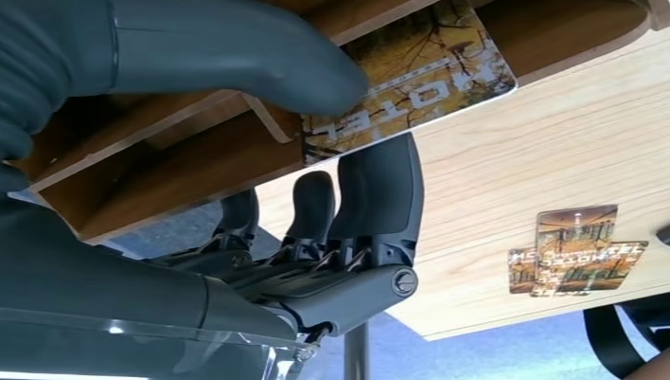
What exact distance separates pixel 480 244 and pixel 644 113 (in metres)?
0.154

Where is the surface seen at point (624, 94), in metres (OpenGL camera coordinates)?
(0.179, 0.059, -0.253)

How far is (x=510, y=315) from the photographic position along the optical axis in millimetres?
452

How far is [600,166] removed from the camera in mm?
297

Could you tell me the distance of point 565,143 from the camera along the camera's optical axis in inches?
11.02

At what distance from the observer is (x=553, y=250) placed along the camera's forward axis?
0.368m

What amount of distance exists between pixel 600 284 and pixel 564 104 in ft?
0.847

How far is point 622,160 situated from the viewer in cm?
29.4

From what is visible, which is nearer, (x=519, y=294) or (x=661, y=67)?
(x=661, y=67)

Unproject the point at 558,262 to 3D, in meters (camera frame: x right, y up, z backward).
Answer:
(0.212, -0.069, -0.381)

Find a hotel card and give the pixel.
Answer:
[409, 85]

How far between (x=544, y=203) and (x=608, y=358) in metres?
0.513

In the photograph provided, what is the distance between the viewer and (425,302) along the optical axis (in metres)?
0.423

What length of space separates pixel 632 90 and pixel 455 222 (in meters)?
0.147

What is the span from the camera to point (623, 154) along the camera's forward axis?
290mm

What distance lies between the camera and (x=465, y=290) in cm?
40.8

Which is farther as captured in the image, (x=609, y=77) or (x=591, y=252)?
(x=591, y=252)
